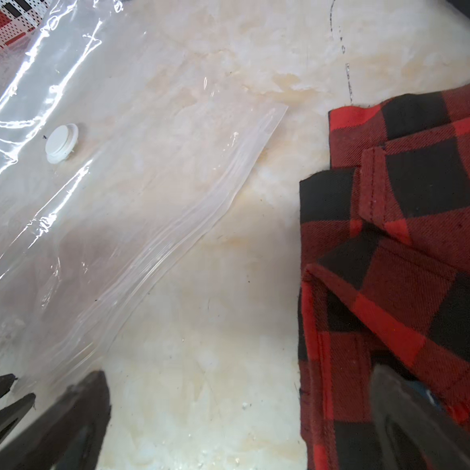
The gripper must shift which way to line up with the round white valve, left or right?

left

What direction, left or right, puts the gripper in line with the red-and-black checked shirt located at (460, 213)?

right

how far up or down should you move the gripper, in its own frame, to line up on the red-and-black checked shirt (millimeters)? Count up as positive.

+35

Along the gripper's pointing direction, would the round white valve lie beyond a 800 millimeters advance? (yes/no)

No.

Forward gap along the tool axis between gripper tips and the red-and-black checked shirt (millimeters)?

70

